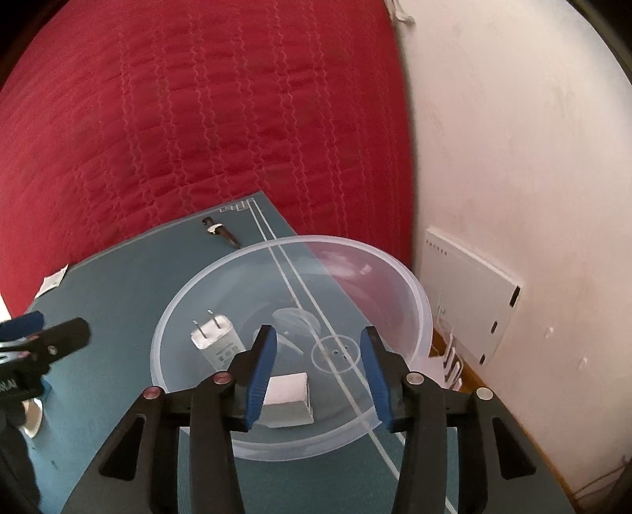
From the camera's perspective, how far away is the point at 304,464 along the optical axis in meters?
0.113

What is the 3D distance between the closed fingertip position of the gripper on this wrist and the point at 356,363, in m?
0.060

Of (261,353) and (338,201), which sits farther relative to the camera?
(338,201)

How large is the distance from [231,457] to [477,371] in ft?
2.958

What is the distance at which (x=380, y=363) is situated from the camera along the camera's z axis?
0.283ft

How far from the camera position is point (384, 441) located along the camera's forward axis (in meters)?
0.118

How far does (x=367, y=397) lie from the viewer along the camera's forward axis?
0.146 meters

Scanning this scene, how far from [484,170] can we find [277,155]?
1.747 ft

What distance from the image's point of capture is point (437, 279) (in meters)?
0.787

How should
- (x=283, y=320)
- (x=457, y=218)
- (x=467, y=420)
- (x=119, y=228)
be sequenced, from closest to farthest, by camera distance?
(x=467, y=420) → (x=283, y=320) → (x=119, y=228) → (x=457, y=218)

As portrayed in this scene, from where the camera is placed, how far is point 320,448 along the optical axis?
0.095 meters

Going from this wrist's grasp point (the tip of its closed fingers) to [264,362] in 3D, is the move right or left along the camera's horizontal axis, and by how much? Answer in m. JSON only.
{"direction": "left", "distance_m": 0.022}

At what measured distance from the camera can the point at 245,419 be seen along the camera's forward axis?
61 mm

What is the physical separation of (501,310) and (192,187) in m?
0.879

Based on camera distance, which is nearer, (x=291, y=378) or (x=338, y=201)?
(x=291, y=378)

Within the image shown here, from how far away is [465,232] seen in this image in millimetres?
621

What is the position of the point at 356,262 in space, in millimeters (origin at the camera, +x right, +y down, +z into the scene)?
(41, -6, 248)

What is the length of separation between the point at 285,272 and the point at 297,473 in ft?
0.673

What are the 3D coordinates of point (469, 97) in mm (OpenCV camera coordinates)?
(389, -435, 416)

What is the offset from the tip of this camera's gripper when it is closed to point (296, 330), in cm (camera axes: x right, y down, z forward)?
(-1.8, 1.7, 7.6)

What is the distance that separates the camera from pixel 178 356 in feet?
0.561

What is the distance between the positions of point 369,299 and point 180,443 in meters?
0.205

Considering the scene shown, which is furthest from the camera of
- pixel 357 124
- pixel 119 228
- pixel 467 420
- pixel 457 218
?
pixel 457 218

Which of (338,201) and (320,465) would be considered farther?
(338,201)

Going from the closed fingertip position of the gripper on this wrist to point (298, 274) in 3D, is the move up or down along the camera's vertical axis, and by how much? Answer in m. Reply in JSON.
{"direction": "up", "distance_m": 0.030}

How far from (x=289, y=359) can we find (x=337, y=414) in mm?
60

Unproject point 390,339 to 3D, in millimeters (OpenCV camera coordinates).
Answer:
(59, 57, 184)
